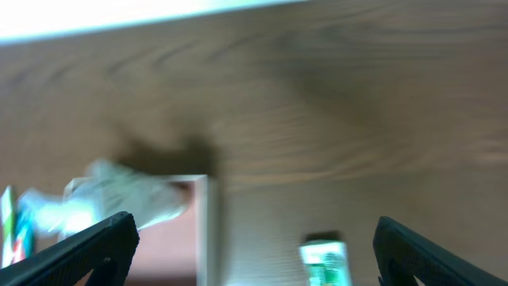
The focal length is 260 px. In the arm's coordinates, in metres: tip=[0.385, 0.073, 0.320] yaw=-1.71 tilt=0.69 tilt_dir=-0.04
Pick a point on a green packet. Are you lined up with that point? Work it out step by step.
Green packet: pixel (323, 253)
Where the gripper would land if lowered straight down: (268, 215)
Offset right in the image ≈ 0.080 m
Offset up in the image ≈ -0.052 m
Image right, in the arm's axes = (cos(yaw), sin(yaw)) = (cos(-1.71), sin(-1.71)) = (-0.139, -0.990)
Image up, in the arm's axes = (-sin(yaw), cos(yaw)) = (0.990, -0.139)
Move = offset right × image right + offset up × image up = 0.080 × (-0.139, -0.990) + (-0.052) × (0.990, -0.139) = (-0.063, -0.072) m
Goal = tip + move = (0.385, 0.073) + (-0.063, -0.072) = (0.322, 0.001) m
Distance to move = √((-0.063)² + (-0.072)²) = 0.096 m
Lined up (within 0.02 m)? 0.096 ≥ 0.02, so no
